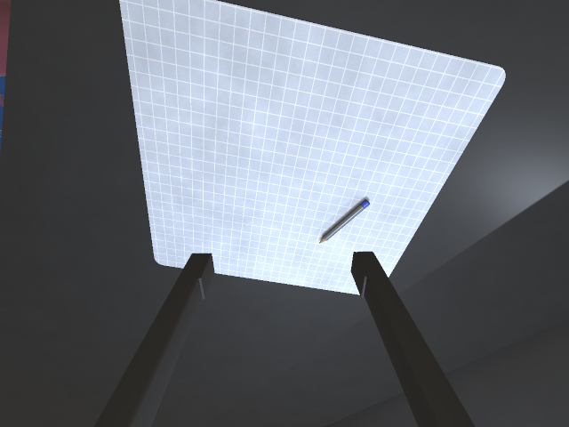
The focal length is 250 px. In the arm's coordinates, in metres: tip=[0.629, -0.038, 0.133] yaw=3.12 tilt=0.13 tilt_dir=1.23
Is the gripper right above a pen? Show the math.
Pen: pixel (345, 221)
Spot straight below the gripper: (288, 141)
Offset right in the picture ≈ 0.081 m
Offset up in the picture ≈ -0.110 m
Picture right, in the arm's axes = (cos(yaw), sin(yaw)) = (cos(3.12), sin(3.12)) = (-1.000, 0.022)
Picture up, in the arm's axes = (-sin(yaw), cos(yaw)) = (-0.022, -1.000)
Move = offset right × picture right + offset up × picture up = 0.081 × (-1.000, 0.022) + (-0.110) × (-0.022, -1.000) = (-0.079, 0.112) m
Goal = tip + move = (0.629, -0.038) + (-0.079, 0.112) = (0.550, 0.074) m
Length of the move = √((-0.079)² + 0.112²) = 0.137 m
Lined up (within 0.02 m)? 0.137 ≥ 0.02, so no
